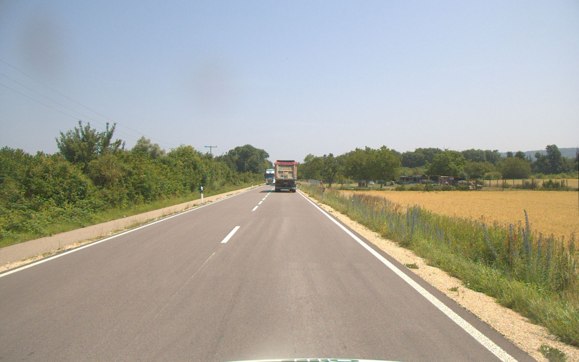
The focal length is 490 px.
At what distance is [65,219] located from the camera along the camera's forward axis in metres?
21.0

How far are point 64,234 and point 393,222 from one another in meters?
11.6

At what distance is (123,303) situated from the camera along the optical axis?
6088 mm

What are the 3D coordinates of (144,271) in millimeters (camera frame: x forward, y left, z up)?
(8235, 2525, -1500)

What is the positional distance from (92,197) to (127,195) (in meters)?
5.72

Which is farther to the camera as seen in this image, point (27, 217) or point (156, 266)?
point (27, 217)

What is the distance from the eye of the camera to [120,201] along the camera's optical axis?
28.1 metres

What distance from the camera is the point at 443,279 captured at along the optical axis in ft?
26.1

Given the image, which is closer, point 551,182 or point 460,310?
point 460,310

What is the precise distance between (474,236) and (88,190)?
19.0m

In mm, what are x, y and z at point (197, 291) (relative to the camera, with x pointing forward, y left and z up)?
(6666, 1322, -1480)

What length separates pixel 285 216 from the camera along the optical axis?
2027cm

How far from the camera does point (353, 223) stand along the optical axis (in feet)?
59.2

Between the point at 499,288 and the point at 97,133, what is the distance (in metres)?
37.1

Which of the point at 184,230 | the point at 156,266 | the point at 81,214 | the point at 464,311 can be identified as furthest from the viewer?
the point at 81,214

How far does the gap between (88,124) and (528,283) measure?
37.6 meters

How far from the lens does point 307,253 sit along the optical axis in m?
10.1

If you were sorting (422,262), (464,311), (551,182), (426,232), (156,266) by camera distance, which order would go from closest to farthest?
(464,311), (156,266), (422,262), (426,232), (551,182)

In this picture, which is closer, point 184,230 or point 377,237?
point 377,237

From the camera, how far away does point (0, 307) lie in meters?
6.14

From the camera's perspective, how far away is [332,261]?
918 cm

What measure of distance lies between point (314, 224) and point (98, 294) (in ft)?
34.6

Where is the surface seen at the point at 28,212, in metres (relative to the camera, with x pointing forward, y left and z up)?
(19.69, 10.75, -1.32)
